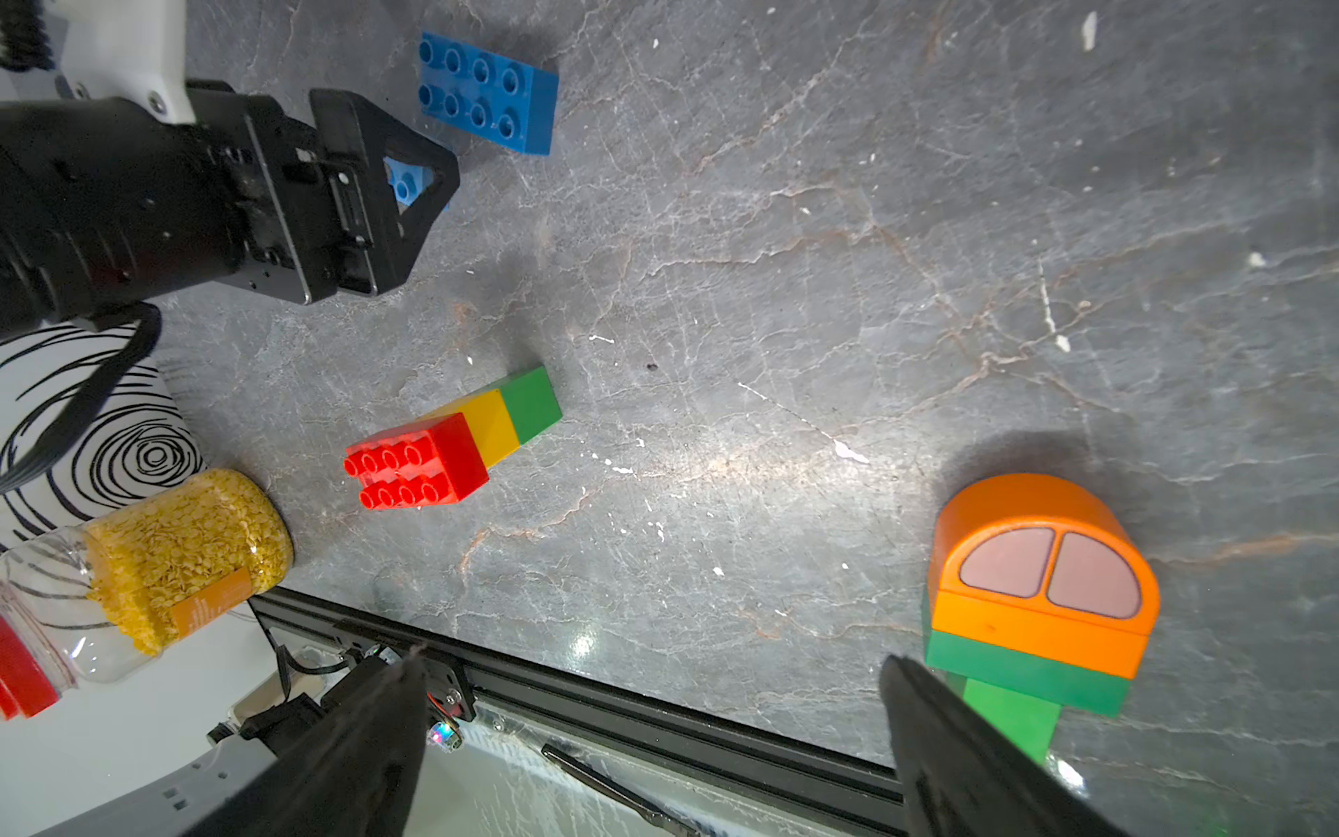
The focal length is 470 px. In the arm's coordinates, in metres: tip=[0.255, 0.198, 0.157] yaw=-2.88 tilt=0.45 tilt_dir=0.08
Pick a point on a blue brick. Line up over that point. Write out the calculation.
Blue brick: at (481, 91)
Going straight down, the gripper lands at: (797, 418)
Error right in the picture ≈ -0.149 m
Error up in the picture ≈ 0.130 m
Picture right, in the arm's axes = (cos(yaw), sin(yaw)) = (cos(-2.88), sin(-2.88)) = (-0.966, -0.259)
Picture up, in the arm's axes = (-sin(yaw), cos(yaw)) = (0.259, -0.966)
Move = error right * picture right + error up * picture up = -0.149 * (-0.966, -0.259) + 0.130 * (0.259, -0.966) = (0.178, -0.087) m
New position = tip + move = (0.255, 0.198) + (0.178, -0.087) = (0.433, 0.111) m
Distance to move = sqrt(0.178^2 + (-0.087)^2) = 0.198 m
Lined up before the move (within 0.02 m)? 0.198 >= 0.02, so no
